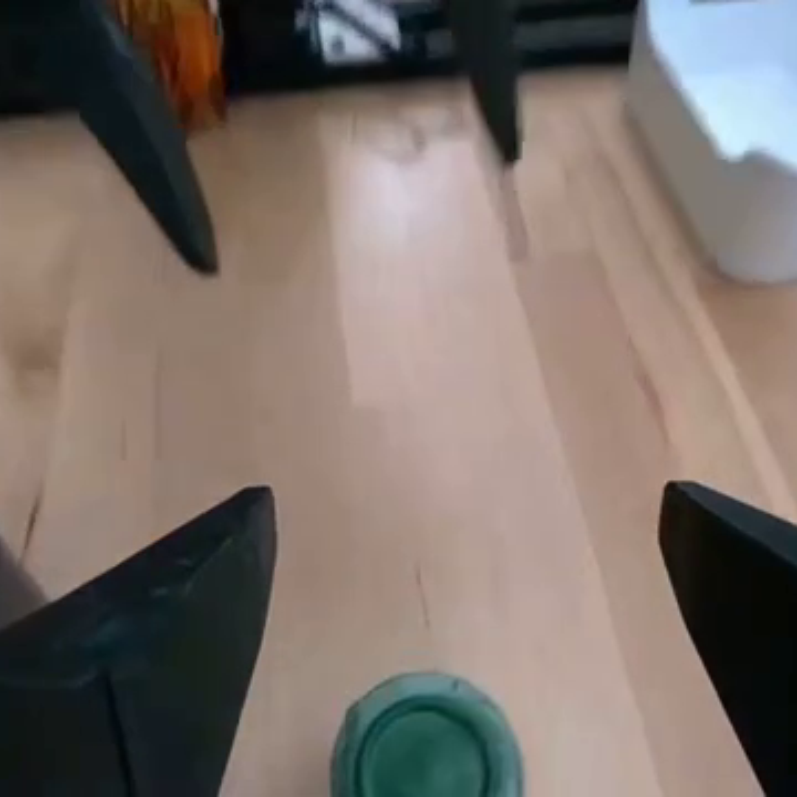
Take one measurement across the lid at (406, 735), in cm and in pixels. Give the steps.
Actual span ~ 4.0 cm
Opposite edges: (342, 735), (512, 735)
Span in pixels = 512 - 342 = 170 px
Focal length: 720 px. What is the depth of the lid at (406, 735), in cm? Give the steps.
Distance from the camera = focal length * actual span / span in pixels = 720 * 4.0 / 170 = 16.9 cm
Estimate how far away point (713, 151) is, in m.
0.361
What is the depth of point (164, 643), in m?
0.066
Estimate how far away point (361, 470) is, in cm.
32.4
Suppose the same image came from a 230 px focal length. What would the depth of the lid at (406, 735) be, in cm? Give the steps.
Distance from the camera = focal length * actual span / span in pixels = 230 * 4.0 / 170 = 5.4 cm
